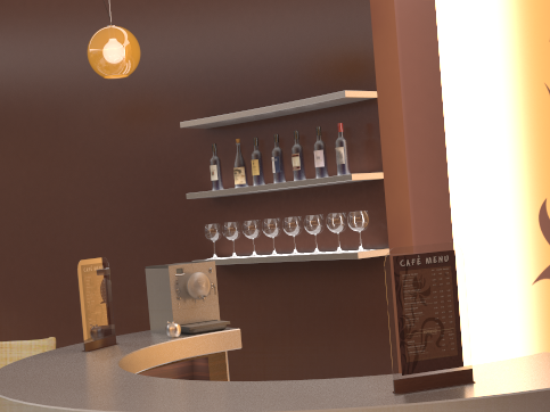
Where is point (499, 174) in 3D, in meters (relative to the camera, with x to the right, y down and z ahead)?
(1.30, -0.18, 5.95)

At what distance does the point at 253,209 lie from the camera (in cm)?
632

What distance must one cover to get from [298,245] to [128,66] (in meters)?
1.47

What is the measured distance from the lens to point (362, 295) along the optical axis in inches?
227

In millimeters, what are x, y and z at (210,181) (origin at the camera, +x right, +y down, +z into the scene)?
(-420, -156, 6516)

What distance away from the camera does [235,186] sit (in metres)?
6.21

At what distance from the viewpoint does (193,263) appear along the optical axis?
5.00 m

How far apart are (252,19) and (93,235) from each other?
1901mm

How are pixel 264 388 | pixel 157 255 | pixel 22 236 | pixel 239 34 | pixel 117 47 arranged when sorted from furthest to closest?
pixel 22 236, pixel 157 255, pixel 239 34, pixel 117 47, pixel 264 388

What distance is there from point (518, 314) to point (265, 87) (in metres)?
2.02

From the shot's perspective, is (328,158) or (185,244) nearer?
(328,158)

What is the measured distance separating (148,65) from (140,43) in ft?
0.53

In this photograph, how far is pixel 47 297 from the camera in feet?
23.5

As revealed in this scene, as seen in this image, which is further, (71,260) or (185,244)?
(71,260)

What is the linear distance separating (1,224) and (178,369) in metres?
2.88

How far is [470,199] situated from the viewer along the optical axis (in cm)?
617

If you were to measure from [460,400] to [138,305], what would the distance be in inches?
173

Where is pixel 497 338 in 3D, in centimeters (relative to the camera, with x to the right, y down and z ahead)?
(132, 79, 604)

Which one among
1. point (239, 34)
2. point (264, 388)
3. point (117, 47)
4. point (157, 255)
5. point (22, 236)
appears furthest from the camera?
point (22, 236)

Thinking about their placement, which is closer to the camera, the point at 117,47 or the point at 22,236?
the point at 117,47

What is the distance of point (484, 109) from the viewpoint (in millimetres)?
6031

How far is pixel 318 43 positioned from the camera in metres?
5.92

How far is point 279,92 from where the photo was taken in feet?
20.2
